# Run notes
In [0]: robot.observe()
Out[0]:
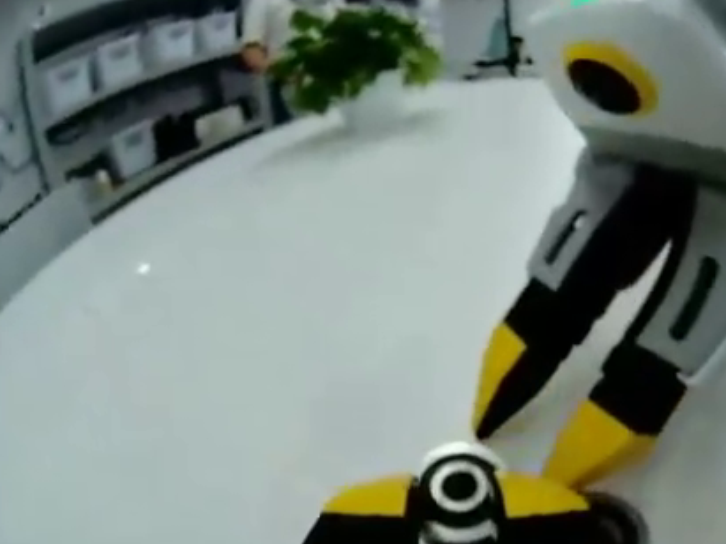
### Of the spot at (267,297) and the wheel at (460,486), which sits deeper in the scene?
The spot at (267,297)

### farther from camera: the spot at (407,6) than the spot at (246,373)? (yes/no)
Yes

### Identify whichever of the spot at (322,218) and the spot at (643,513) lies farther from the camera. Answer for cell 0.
The spot at (322,218)

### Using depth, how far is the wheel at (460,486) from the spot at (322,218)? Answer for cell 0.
About 32.6 cm

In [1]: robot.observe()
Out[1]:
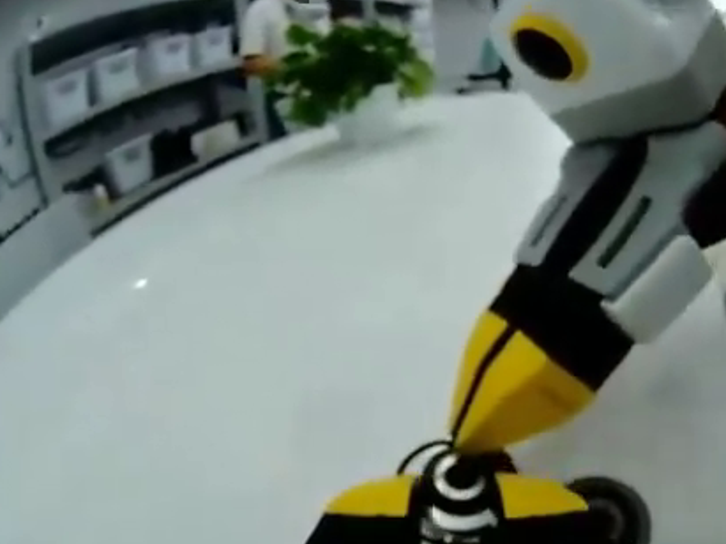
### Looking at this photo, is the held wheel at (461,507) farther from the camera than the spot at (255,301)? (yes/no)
No

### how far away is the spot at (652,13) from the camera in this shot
About 6.0 cm

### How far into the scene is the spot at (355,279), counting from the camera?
About 29.8 cm

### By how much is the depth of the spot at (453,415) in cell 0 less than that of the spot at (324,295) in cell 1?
12.8 cm

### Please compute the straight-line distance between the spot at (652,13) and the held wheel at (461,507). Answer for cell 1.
About 16.8 cm

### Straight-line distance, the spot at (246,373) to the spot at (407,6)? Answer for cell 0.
About 408.4 cm

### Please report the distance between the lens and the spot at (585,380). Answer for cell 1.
About 8.7 cm

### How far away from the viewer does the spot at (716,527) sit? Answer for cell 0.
About 6.9 cm

